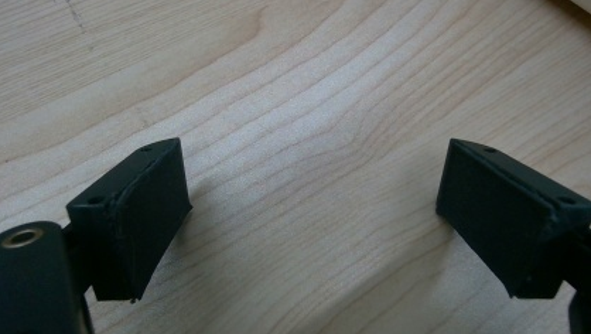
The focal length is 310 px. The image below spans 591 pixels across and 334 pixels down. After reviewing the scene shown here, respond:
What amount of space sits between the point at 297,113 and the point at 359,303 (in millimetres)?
68

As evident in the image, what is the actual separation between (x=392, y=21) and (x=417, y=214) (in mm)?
87

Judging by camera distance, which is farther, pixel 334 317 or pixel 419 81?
pixel 419 81

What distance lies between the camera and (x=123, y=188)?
66 millimetres

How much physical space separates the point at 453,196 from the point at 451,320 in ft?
0.12

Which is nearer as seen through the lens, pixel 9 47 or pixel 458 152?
pixel 458 152

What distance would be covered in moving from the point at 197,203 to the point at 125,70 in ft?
0.22

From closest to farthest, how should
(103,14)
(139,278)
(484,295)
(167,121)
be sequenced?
(139,278) → (484,295) → (167,121) → (103,14)

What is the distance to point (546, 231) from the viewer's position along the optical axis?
62 millimetres

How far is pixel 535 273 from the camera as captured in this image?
0.215ft

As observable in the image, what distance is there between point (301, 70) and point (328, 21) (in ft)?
0.10

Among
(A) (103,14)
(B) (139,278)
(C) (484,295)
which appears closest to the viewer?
(B) (139,278)

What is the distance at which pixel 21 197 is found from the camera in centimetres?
10.1

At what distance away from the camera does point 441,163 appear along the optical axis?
0.11 meters

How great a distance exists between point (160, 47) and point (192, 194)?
0.223 feet

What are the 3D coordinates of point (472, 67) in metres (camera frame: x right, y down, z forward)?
(0.073, -0.041, 0.127)

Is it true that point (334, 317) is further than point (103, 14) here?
No

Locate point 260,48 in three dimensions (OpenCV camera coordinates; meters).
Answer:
(-0.015, -0.049, 0.128)

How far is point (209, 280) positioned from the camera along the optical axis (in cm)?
9.3

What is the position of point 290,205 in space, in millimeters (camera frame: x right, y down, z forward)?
(-2, 13, 102)

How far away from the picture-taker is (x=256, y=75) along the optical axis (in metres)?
0.12

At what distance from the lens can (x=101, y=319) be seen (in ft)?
0.29

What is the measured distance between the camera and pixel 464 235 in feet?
0.28
